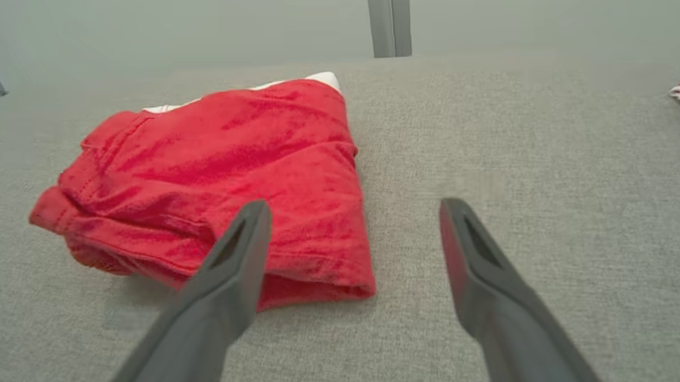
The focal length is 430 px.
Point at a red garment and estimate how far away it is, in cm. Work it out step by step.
Pixel: (160, 181)
Endpoints: (45, 228), (359, 185)
Apparent size = sqrt((359 - 45)**2 + (228 - 185)**2) = 317 px
Real size ~ 15.2 cm
Depth = focal length * real size / apparent size = 430 * 15.2 / 317 = 20.6 cm
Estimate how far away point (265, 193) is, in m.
0.224
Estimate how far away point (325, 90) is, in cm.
29.0
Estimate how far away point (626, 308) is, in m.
0.188
